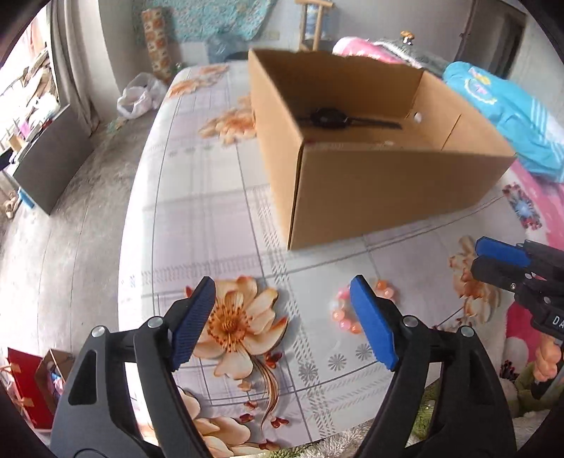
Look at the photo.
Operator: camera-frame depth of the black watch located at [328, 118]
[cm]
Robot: 28.5 centimeters.
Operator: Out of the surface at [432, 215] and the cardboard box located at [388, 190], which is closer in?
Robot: The cardboard box located at [388, 190].
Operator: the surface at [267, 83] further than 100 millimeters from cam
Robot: Yes.
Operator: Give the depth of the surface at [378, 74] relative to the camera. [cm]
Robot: 25.6 centimeters.
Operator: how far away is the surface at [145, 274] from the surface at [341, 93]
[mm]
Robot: 347 millimeters.
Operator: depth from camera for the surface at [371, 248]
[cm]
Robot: 19.8 centimeters.
